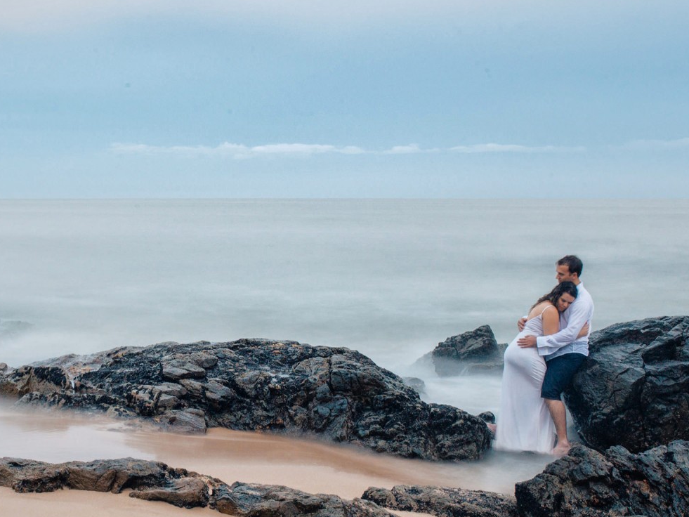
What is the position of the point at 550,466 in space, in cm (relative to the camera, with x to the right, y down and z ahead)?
(150, 156, 617)

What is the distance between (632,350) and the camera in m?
8.84

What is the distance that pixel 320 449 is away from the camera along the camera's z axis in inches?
303

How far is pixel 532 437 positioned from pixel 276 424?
2.53 meters

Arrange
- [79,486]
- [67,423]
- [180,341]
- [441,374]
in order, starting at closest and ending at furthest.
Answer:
[79,486], [67,423], [441,374], [180,341]

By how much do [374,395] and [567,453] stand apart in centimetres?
194

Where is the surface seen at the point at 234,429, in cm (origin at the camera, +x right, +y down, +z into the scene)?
(-113, 177, 805)

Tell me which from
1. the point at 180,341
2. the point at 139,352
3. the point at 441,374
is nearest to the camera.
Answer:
the point at 139,352

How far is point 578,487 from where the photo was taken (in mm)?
6081

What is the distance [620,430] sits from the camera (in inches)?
328

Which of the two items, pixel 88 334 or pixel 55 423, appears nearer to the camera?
pixel 55 423

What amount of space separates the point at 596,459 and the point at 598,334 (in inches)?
129

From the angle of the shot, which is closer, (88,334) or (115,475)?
(115,475)

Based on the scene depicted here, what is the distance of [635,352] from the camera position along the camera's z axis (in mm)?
8781

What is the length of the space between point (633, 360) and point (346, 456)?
314 cm

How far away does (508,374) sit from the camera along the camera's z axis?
329 inches

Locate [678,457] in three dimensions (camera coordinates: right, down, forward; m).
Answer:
(2.57, 1.58, 6.67)

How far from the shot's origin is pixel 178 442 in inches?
289

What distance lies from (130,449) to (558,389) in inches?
169

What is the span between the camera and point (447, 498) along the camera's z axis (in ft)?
19.7

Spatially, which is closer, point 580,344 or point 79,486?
point 79,486

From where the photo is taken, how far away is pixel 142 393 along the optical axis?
8.22 meters

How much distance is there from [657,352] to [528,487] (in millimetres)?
3165
